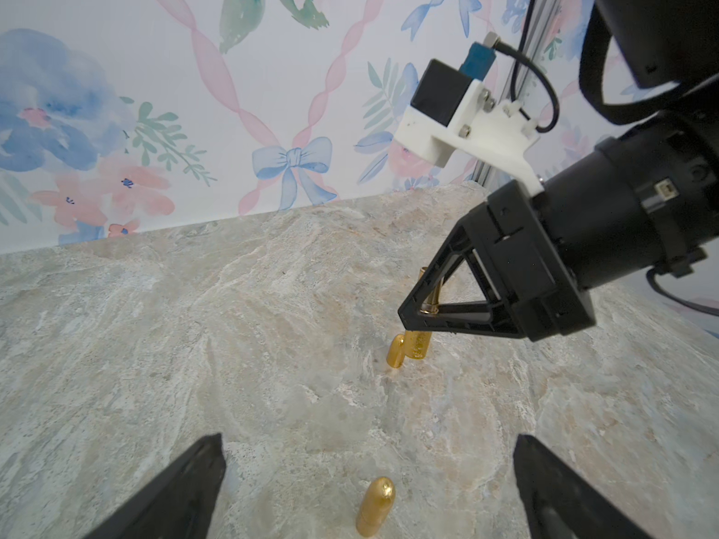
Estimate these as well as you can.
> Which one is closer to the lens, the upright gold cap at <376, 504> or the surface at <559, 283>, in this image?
That would be the surface at <559, 283>.
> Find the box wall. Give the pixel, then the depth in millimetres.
I don't see the box wall anywhere in the frame.
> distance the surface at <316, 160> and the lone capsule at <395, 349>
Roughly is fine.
approx 365 millimeters
